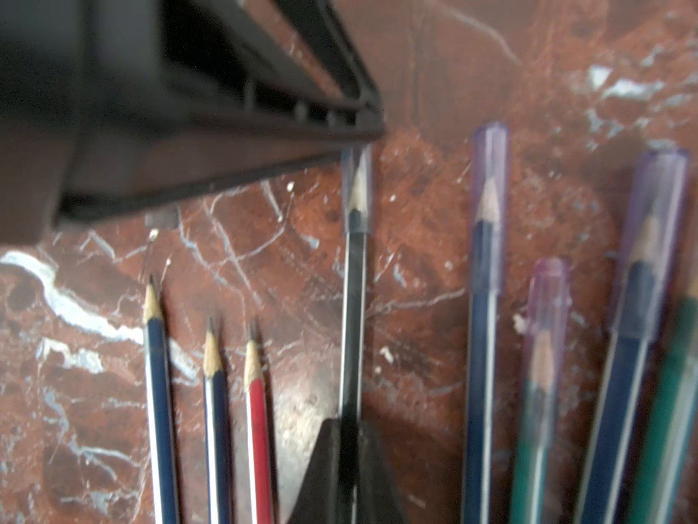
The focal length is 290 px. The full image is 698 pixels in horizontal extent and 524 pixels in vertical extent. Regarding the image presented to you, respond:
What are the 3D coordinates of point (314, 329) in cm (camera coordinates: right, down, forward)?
(-1.2, 2.2, 10.2)

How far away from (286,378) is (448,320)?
58mm

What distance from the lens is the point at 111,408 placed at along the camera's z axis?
11.8 cm

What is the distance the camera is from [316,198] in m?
0.10

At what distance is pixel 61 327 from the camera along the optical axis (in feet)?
0.41

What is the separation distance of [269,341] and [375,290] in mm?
42

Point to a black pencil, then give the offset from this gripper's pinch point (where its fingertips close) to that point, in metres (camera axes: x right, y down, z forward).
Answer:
[353,318], offset (0.002, -0.034, 0.000)

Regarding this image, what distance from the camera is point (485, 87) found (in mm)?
95

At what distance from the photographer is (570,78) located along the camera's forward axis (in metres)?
0.09

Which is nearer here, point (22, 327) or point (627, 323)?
point (627, 323)

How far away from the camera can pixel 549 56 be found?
92 mm

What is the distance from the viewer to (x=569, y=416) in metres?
0.09

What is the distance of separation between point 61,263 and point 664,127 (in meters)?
0.22

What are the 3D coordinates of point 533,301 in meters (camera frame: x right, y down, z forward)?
(0.053, 0.011, 0.084)

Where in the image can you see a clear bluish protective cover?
(356,190)

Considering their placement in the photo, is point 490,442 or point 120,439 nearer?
point 490,442

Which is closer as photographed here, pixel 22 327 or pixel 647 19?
pixel 647 19

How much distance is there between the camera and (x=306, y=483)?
68 millimetres

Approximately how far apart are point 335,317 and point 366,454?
39mm
